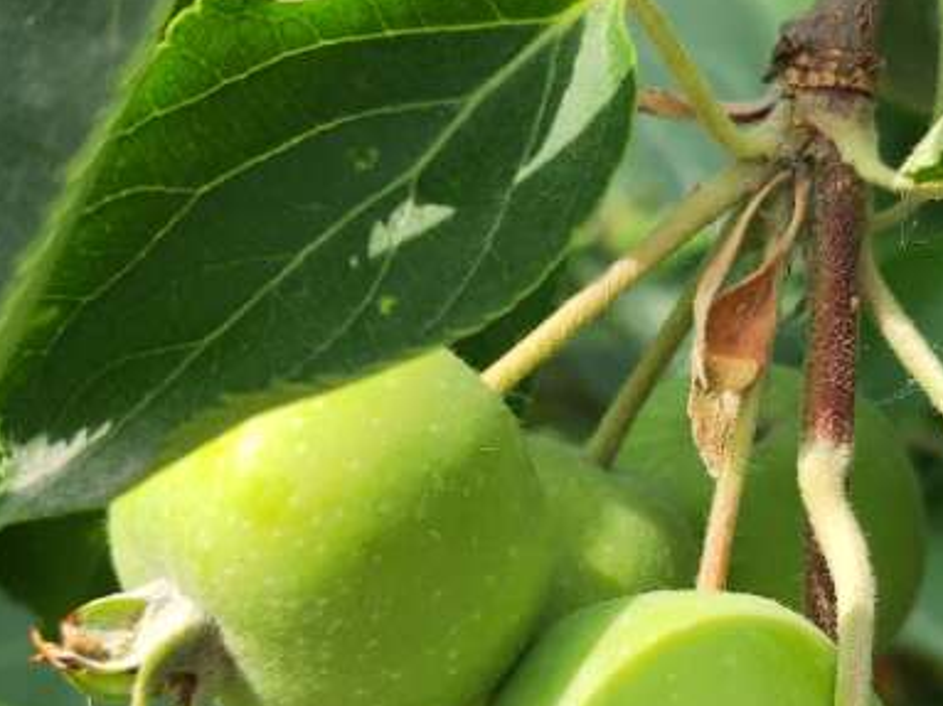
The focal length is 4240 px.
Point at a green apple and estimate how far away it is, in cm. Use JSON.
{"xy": [350, 554], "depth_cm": 24.1}
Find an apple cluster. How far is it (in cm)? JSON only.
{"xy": [533, 648], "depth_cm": 25.2}
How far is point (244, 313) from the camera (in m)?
0.24
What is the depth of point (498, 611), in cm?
24.8
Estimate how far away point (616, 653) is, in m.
0.24
